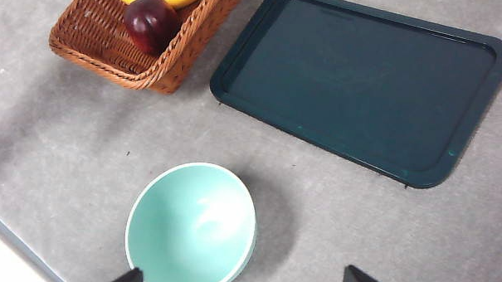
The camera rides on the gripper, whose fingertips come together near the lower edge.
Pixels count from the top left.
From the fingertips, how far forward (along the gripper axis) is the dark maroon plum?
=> Something like 348 mm.
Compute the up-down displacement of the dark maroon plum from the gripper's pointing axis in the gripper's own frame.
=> Should be 94 mm up.
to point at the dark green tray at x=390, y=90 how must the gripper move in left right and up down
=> 142 mm to the right and 29 mm up to line up with the dark green tray.
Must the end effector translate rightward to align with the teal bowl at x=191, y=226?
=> No
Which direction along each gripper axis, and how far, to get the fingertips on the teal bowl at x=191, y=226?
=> The hand-frame displacement from the fingertips to the teal bowl at x=191, y=226 is 53 mm to the left, 100 mm down and 233 mm forward.
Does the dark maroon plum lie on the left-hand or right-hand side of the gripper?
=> For the dark maroon plum, it's left.
